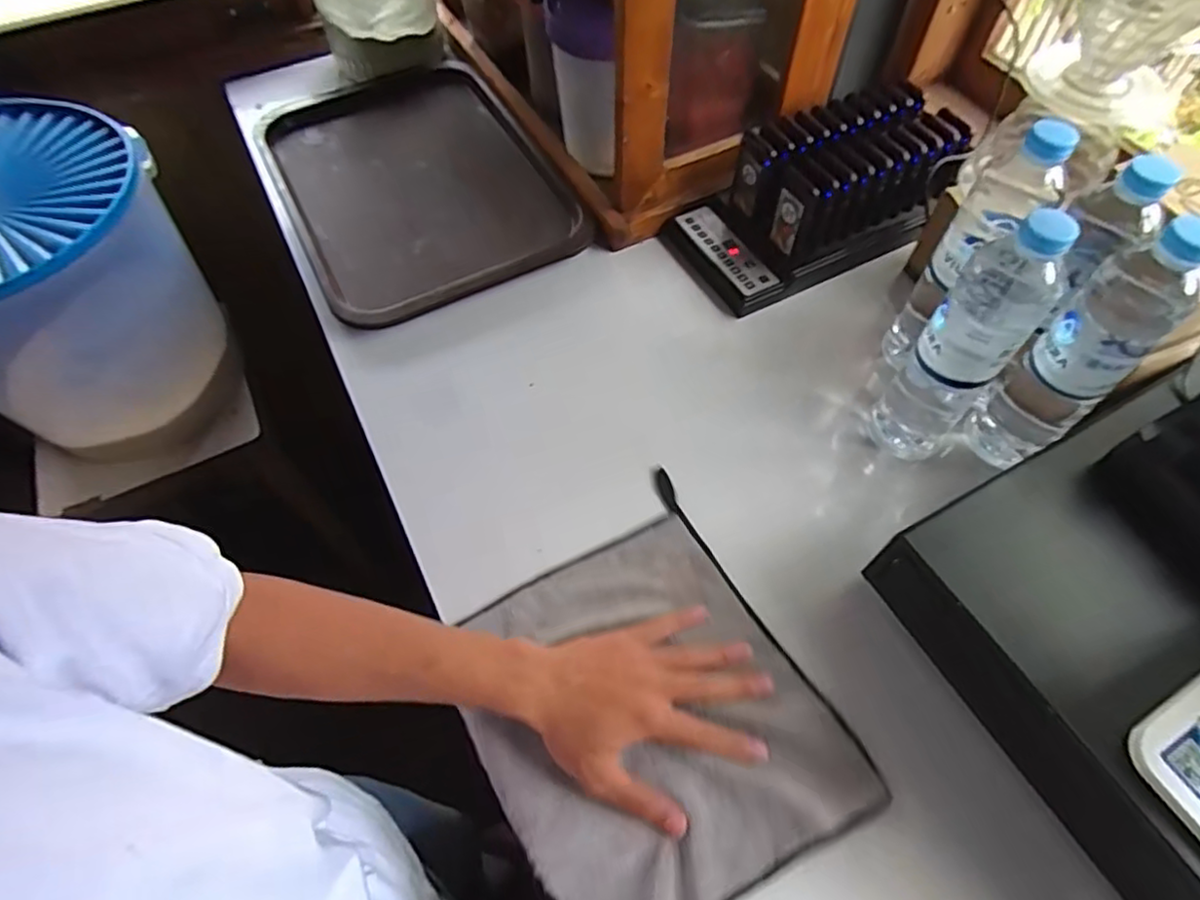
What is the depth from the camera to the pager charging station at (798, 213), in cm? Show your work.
Edges: (676, 254), (969, 124)
Real size parallel to the image plane ~ 33.7 cm
Size in pixels = sqrt((969 - 676)**2 + (254 - 124)**2) = 321 px
Focal length ~ 650 px
Distance = focal length * real size / size in pixels = 650 * 33.7 / 321 = 68.2 cm
